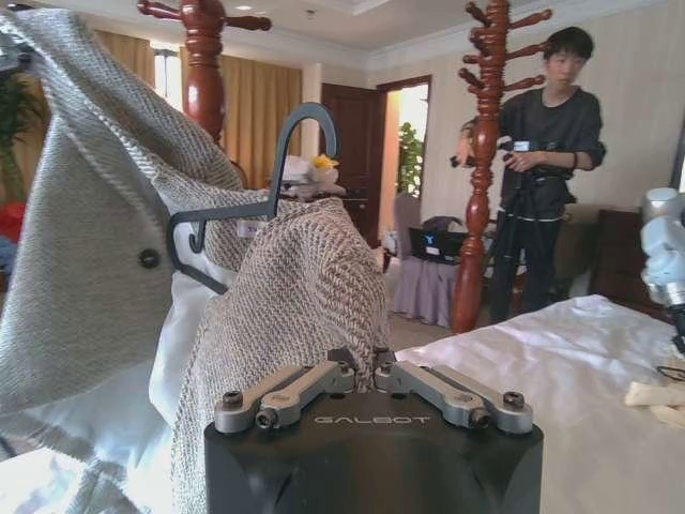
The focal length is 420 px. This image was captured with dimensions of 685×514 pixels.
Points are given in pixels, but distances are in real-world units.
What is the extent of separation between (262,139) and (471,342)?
4.637m

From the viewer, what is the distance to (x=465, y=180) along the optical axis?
4308mm

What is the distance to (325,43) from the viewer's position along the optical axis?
490.7 cm

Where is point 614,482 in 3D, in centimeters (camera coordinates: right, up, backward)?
(42.0, -33.7, -62.9)

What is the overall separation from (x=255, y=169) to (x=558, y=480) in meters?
5.040

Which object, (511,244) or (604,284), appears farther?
(604,284)

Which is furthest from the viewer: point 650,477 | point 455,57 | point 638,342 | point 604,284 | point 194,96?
point 455,57

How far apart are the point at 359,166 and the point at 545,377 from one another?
15.174 ft

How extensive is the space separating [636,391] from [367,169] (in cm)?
475.5

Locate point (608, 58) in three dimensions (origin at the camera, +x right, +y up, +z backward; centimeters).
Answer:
(204.5, 152.6, -313.2)

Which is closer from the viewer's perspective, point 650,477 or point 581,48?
point 650,477

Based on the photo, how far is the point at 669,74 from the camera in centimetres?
283.5

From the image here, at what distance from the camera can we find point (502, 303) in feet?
7.477

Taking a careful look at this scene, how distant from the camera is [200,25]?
0.806 metres

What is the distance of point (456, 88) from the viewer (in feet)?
14.147

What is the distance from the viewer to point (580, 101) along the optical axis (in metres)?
1.962

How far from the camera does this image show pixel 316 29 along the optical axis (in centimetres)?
437.6

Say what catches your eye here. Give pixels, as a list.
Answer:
- knit [290,301]
- hanger [279,169]
